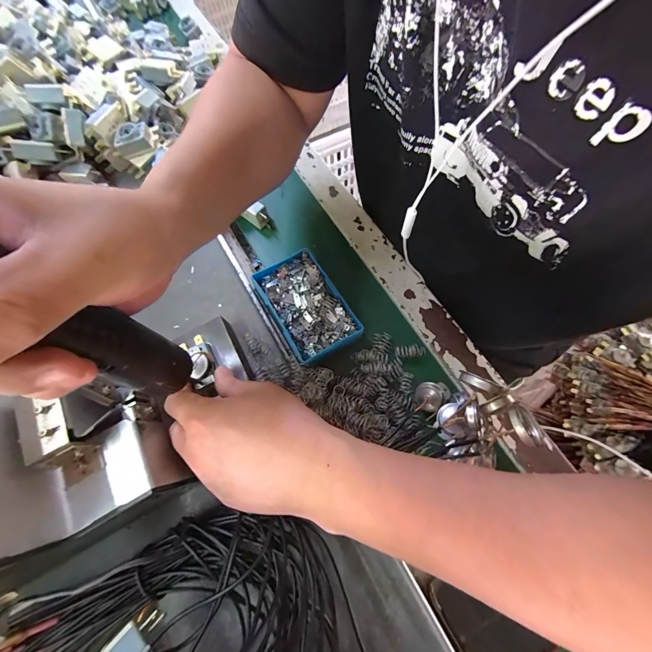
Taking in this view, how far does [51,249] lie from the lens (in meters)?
0.104

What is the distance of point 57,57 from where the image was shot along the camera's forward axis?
0.399 meters

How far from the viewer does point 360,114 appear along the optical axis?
0.290m

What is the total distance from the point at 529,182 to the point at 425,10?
0.119 m

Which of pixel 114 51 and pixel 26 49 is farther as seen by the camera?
pixel 114 51

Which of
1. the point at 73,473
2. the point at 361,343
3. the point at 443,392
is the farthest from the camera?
the point at 361,343

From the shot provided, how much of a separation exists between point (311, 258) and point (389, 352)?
13.0cm

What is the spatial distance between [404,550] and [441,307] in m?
0.237

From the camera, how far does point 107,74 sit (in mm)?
410

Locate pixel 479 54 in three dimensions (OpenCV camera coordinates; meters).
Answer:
(0.090, -0.159, 0.185)

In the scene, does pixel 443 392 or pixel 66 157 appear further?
pixel 66 157

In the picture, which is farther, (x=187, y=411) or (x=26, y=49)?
(x=26, y=49)

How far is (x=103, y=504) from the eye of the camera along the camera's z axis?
0.640 feet

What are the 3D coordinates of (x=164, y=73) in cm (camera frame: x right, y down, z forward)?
(-21.2, -33.1, 41.3)

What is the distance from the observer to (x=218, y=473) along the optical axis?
188 millimetres

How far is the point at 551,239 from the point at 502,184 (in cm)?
4.9

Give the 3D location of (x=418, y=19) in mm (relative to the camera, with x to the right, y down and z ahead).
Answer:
(56, -184, 190)

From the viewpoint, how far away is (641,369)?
50.9cm

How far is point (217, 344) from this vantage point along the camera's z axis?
28.1 centimetres

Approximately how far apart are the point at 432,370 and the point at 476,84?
0.740ft

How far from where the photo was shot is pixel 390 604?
227 mm

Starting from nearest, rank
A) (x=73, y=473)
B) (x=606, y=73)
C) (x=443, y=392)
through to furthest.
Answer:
(x=606, y=73), (x=73, y=473), (x=443, y=392)

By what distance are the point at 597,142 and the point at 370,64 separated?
0.181 m
